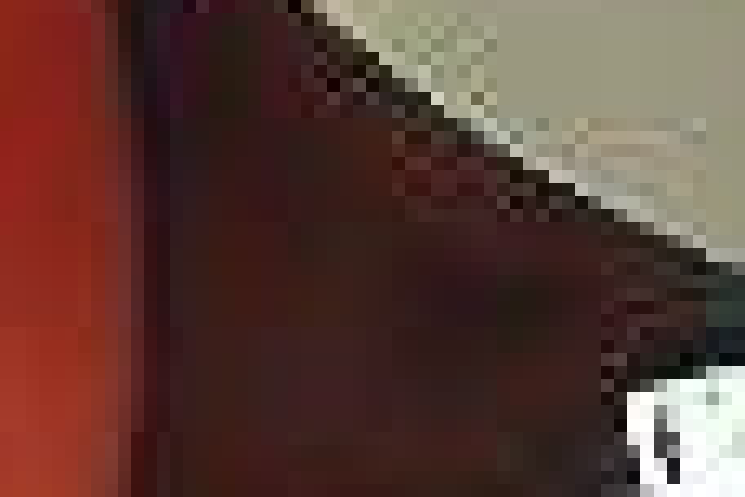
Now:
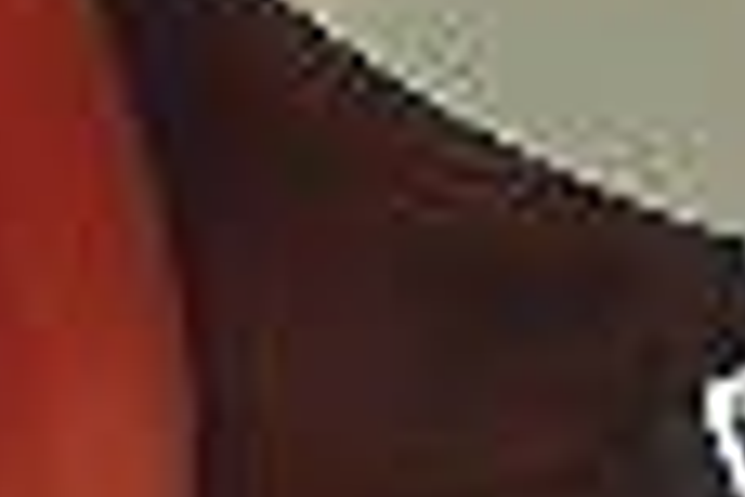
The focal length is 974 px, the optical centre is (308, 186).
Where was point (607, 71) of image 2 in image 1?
[569, 65]
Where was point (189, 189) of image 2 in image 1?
[167, 154]
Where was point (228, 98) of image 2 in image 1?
[218, 68]
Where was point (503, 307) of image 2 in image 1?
[462, 312]
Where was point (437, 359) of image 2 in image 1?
[390, 356]
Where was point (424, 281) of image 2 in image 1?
[387, 276]
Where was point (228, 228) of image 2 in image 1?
[200, 198]
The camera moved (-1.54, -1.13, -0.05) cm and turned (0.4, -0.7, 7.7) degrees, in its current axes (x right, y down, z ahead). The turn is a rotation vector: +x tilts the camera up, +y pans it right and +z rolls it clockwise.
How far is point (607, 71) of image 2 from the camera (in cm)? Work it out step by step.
Same point in image 1: (569, 65)
Lens distortion: too large to triangulate
Depth by eye ≈ 32.1 cm
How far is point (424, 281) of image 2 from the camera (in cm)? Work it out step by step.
Same point in image 1: (387, 276)
Lens distortion: small
Without the rotation = (387, 276) rotated by (-0.4, 0.7, -7.7) degrees = (411, 271)
Disparity in x = 411 - 424 = -13 px
Pixels from centre = 411 - 308 = 103 px
Depth = (focal length * move right - pixels from centre * move ahead) / disparity = (974 * (-1.54) - 103 * (-0.05)) / (-13) = (-1499.96 - (-5.15)) / (-13) = -1494.81 / (-13) = 115.0 cm
